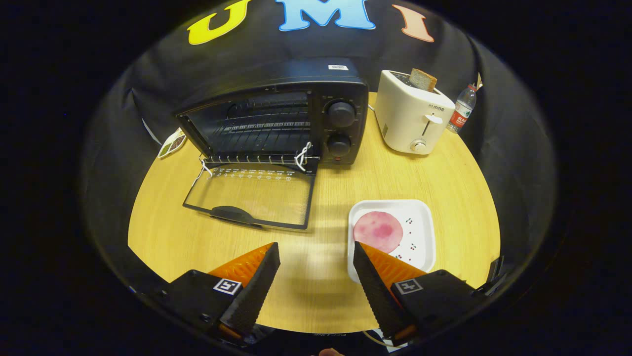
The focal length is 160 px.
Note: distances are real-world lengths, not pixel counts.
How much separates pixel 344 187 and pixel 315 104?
17.7 centimetres

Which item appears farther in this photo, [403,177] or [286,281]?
[403,177]

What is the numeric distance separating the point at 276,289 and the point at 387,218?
0.220m

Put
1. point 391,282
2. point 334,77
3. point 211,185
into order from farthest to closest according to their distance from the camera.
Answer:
1. point 211,185
2. point 334,77
3. point 391,282

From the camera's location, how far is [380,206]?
25.7 cm

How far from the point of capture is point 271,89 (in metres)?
0.161

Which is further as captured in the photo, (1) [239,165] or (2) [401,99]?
(1) [239,165]

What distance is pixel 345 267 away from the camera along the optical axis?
0.644 feet

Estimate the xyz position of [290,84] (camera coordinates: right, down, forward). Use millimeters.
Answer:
(-37, -133, 157)

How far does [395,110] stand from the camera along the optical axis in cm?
26.0

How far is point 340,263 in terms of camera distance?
201mm

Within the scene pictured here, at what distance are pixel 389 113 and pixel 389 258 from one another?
32.2cm

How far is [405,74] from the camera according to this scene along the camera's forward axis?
294mm

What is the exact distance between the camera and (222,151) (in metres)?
0.301

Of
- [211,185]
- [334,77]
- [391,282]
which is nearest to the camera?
[391,282]

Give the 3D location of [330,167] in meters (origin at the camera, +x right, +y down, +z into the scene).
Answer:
(0.021, -0.029, 0.328)

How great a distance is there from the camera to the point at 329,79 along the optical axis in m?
0.156

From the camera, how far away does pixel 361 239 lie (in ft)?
0.722

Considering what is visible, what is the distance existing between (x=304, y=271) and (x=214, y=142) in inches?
13.55

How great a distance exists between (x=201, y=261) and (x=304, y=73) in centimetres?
39.8

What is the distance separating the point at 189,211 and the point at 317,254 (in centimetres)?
31.2

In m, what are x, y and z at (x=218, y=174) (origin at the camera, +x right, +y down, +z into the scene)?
(-0.247, -0.017, 0.331)

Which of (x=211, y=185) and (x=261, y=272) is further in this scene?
(x=211, y=185)
